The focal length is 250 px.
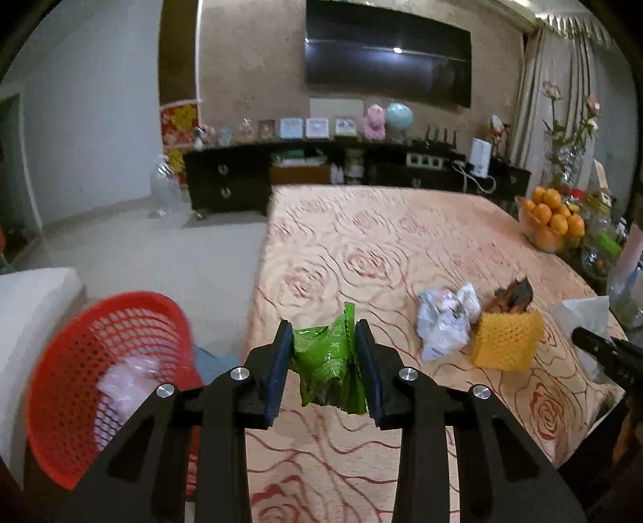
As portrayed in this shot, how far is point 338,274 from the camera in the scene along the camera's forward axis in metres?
0.330

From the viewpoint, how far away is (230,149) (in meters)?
1.180

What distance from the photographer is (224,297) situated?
874 millimetres

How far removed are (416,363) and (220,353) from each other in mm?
626

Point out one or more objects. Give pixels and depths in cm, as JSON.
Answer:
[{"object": "crumpled green wrapper", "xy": [328, 368], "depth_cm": 10.2}, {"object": "table", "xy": [362, 225], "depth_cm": 45.2}]

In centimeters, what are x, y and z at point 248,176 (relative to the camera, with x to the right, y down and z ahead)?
(-41.2, -51.1, 129.0)

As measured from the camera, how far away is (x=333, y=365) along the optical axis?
4.06 inches

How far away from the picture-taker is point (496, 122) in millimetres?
1270

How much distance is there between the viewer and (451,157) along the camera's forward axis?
1.255 m

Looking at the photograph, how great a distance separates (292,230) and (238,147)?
103.6 centimetres

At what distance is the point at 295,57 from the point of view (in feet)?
3.986

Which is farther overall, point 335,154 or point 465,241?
point 335,154

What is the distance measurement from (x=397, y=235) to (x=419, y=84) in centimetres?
155.3

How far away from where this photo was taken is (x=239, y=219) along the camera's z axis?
140.7cm

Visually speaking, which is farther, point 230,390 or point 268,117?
point 268,117

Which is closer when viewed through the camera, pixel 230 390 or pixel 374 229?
pixel 230 390

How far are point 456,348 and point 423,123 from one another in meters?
1.849

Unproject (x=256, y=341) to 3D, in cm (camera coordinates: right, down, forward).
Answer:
(-6.5, 7.4, 23.7)
